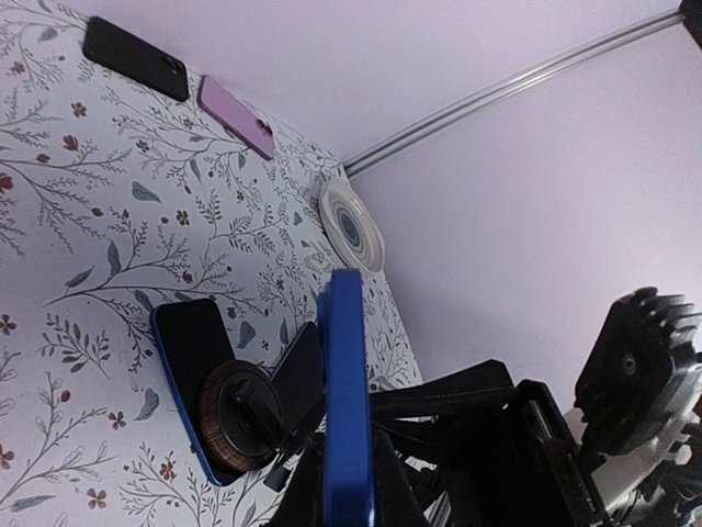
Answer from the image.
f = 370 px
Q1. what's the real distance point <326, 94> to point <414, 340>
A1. ~512 mm

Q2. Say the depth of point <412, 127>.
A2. ~775 mm

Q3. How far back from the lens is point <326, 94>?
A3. ~590 mm

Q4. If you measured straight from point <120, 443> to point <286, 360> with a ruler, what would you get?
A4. ~195 mm

